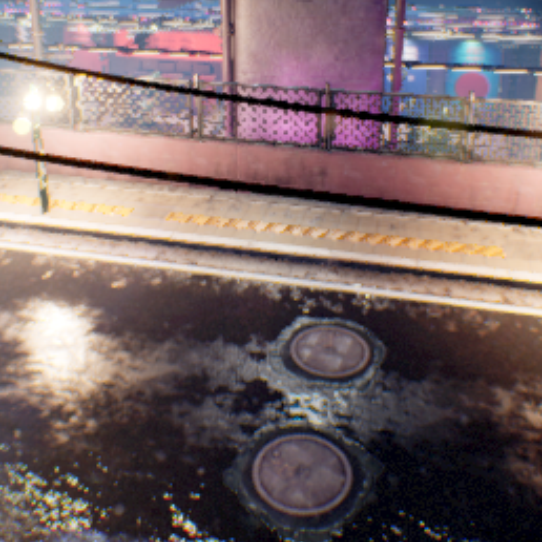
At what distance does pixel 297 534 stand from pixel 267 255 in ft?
16.6

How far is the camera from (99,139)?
522 inches

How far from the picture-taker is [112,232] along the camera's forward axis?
469 inches

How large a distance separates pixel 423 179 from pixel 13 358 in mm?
7334

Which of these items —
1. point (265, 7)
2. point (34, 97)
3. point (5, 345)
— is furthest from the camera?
point (265, 7)

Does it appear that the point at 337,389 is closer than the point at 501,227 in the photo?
Yes

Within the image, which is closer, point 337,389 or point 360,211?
point 337,389

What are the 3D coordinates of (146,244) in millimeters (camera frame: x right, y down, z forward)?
(-2173, -550, 11862)

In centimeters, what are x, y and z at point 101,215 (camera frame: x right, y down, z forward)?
(-311, -111, 1242)

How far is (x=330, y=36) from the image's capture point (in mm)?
12763

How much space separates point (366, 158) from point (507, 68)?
33.2ft

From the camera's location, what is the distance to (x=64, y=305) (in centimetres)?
1036

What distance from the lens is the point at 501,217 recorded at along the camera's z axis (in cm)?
246

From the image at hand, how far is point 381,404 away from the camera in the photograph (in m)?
8.63

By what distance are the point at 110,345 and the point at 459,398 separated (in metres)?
4.56

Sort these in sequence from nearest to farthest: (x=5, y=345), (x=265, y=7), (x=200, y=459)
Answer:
(x=200, y=459)
(x=5, y=345)
(x=265, y=7)

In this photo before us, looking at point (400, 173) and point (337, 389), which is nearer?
point (337, 389)

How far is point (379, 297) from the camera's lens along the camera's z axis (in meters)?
10.6

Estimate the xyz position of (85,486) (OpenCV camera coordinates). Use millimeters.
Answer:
(-1923, 2102, 7621)

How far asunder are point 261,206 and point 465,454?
20.1 feet

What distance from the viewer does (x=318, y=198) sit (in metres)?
2.60

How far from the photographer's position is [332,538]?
7.12m

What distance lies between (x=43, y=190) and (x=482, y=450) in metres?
8.43
